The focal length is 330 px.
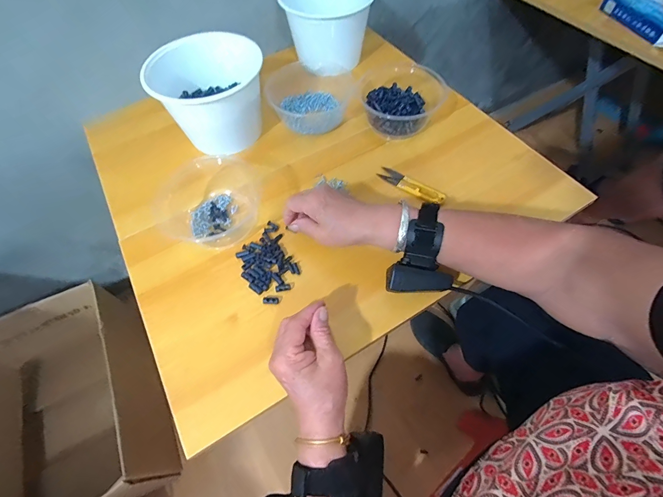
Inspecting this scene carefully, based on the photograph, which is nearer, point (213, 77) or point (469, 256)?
point (469, 256)

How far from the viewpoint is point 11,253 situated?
0.66m

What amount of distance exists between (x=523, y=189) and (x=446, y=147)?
0.405 ft

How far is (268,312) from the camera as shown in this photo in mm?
385

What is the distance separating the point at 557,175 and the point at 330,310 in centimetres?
36.4

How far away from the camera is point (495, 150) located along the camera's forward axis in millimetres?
489

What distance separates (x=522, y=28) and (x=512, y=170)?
61.8 cm

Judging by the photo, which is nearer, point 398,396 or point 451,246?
point 451,246

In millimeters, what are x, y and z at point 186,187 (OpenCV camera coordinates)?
(-208, -88, 473)

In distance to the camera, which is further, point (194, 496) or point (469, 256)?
point (194, 496)

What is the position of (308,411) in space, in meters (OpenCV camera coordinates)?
(-0.020, 0.143, 0.289)

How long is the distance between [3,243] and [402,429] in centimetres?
89.5

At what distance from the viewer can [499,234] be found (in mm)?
321

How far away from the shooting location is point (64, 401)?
2.571 feet

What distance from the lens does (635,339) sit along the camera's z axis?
0.25 m

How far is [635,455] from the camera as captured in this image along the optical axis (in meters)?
0.19

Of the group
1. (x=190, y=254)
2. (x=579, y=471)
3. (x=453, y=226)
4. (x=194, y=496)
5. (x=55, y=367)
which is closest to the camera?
(x=579, y=471)

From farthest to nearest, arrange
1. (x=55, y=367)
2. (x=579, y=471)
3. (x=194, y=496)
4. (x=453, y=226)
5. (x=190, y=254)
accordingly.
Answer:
(x=55, y=367)
(x=194, y=496)
(x=190, y=254)
(x=453, y=226)
(x=579, y=471)

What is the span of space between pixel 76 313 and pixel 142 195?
480 millimetres

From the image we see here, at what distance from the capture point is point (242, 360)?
1.191ft

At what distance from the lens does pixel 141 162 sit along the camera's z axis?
50.9cm

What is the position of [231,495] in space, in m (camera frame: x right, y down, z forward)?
(-0.207, 0.510, 0.681)
